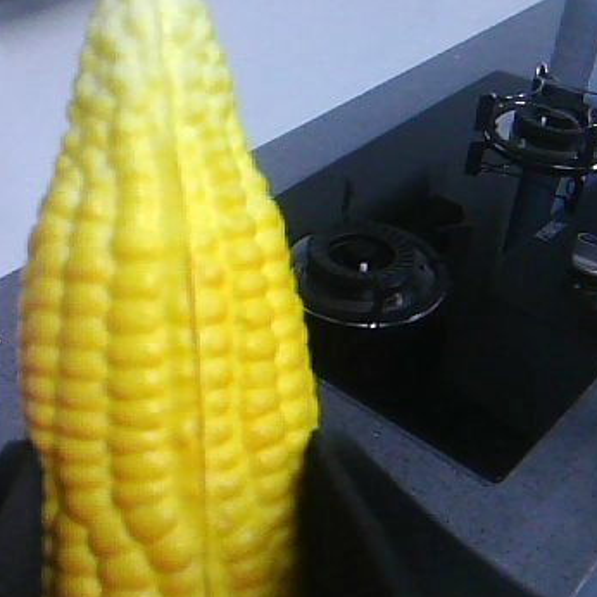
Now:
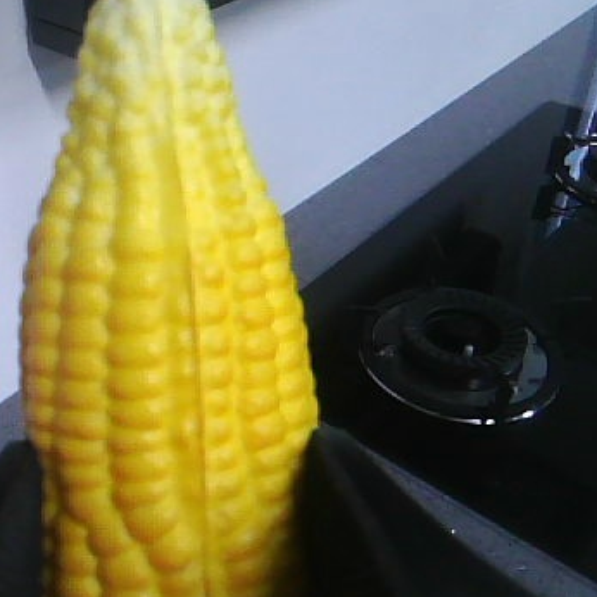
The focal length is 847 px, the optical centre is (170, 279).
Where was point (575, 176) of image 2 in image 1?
[504, 135]
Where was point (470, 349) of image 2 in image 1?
[364, 266]
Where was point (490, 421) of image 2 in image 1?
[374, 325]
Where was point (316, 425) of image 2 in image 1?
on the gripper
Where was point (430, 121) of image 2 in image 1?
[383, 86]
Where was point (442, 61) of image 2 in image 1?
[394, 30]
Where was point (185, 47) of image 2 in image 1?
moved
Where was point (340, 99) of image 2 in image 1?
[286, 57]
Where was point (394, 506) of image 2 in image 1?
on the gripper
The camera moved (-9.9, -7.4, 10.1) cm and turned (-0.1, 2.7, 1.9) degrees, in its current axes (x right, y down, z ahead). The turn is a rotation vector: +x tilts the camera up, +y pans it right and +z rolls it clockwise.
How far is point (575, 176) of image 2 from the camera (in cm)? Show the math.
In image 1: (504, 135)
Lens distortion: small
Corrected for the turn = (504, 135) rotated by (0.1, -2.7, -1.9) degrees = (454, 126)
Parallax in x = 454 − 575 = -121 px
Pixels from centre = 454 − 170 = 284 px
Depth = (focal length × move right − pixels from centre × move ahead) / parallax = (847 × (-9.9) − 284 × 10.1) / (-121) = (-8385.3 − 2868.4) / (-121) = -11253.7 / (-121) = 93.0 cm
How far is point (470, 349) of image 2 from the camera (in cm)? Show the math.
In image 1: (364, 266)
Lens distortion: small
Corrected for the turn = (364, 266) rotated by (0.1, -2.7, -1.9) degrees = (322, 259)
Parallax in x = 322 − 470 = -148 px
Pixels from centre = 322 − 170 = 152 px
Depth = (focal length × move right − pixels from centre × move ahead) / parallax = (847 × (-9.9) − 152 × 10.1) / (-148) = (-8385.3 − 1535.2) / (-148) = -9920.5 / (-148) = 67.0 cm
